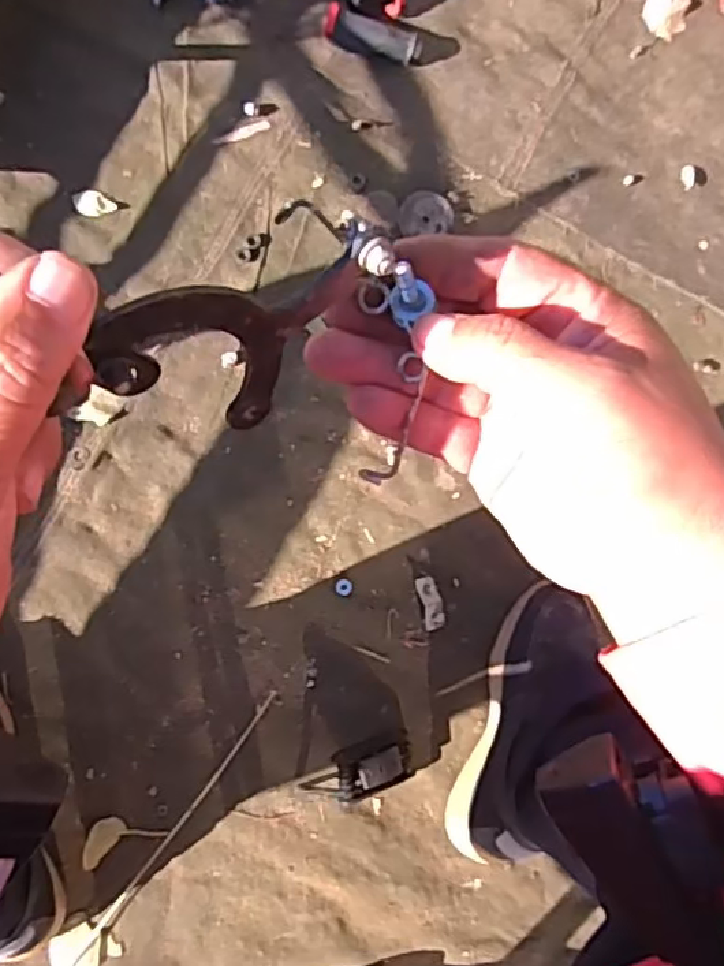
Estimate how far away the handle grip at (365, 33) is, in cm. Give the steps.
Edges: (323, 18), (421, 54)
True span ≈ 11.0 cm
Apparent span = √((421 − 323)² + (54 − 18)²) = 104 px
Focal length ≈ 790 px
Depth = focal length × true span ÷ apparent span = 790 × 11.0 ÷ 104 = 83.6 cm
